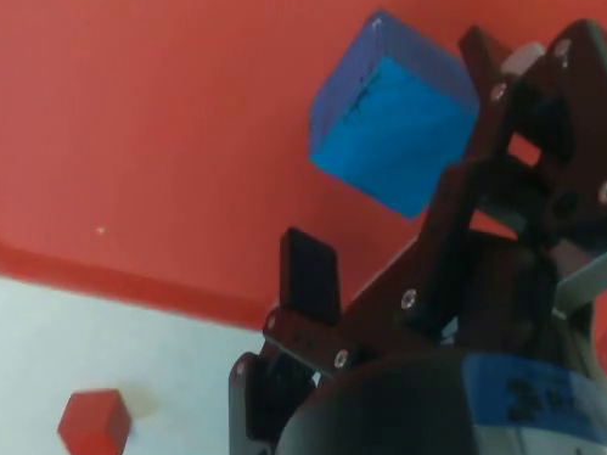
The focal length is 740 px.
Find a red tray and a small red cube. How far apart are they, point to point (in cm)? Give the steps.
Red tray: pixel (113, 86), depth ≈ 31.3 cm
Small red cube: pixel (95, 423), depth ≈ 41.4 cm
Offset across the image ≈ 16.9 cm
Depth offset = 41.4 − 31.3 = 10.1 cm
Total distance = √(offset across the image² + depth offset²) = √(16.9² + 10.1²) = 19.7 cm
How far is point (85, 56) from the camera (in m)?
0.305
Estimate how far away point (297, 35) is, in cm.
29.4
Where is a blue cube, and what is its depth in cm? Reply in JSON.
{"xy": [391, 129], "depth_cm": 24.2}
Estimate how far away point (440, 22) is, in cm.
28.8
